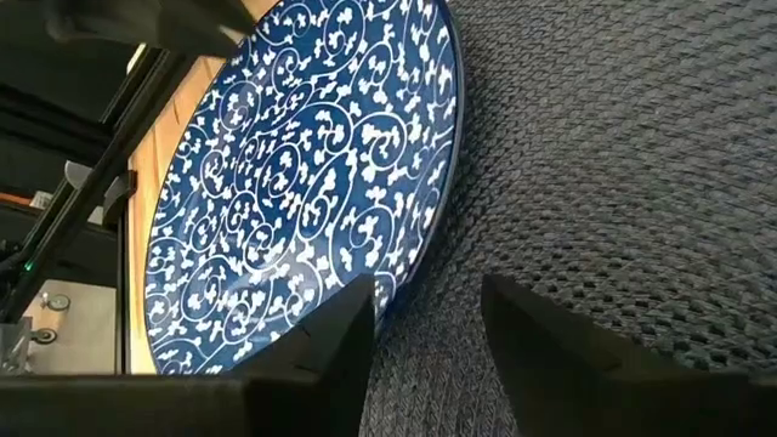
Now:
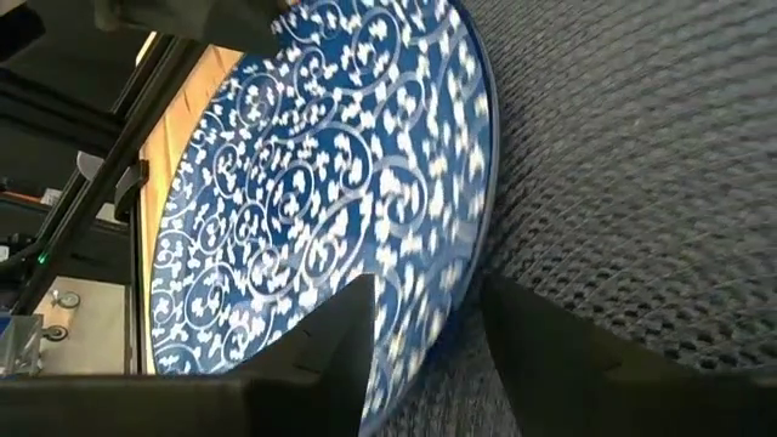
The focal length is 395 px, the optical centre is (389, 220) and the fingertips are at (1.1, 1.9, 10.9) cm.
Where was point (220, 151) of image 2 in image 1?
[205, 158]
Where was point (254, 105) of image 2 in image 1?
[235, 110]
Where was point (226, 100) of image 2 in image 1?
[208, 111]
